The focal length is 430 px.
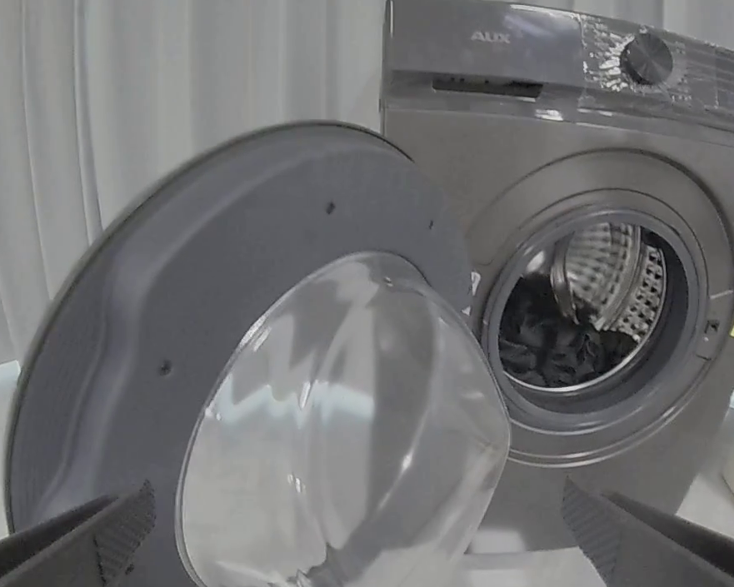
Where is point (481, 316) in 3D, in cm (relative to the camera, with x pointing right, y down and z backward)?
(14.2, 3.0, -52.8)

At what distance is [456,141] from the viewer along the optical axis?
1.457 feet

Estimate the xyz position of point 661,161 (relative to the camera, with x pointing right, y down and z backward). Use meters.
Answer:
(0.355, -0.154, -0.447)

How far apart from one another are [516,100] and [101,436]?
465 millimetres

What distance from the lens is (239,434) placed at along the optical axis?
218 mm

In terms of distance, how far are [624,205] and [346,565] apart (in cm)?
48.2

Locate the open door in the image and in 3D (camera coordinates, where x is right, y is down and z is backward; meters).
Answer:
(251, 397), at (-0.061, 0.055, -0.221)

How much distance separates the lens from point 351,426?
249 millimetres

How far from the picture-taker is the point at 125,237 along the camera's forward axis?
0.582 ft

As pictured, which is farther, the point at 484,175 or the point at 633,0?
the point at 633,0

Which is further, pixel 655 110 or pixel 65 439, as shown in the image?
pixel 655 110

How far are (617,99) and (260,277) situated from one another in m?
0.44

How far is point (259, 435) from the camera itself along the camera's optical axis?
0.723 feet

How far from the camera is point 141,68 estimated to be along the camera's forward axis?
2.566ft

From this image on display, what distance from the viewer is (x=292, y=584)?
22.0cm

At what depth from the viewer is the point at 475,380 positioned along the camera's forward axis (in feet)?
1.11

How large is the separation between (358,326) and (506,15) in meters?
0.37

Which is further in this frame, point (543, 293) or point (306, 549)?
point (543, 293)
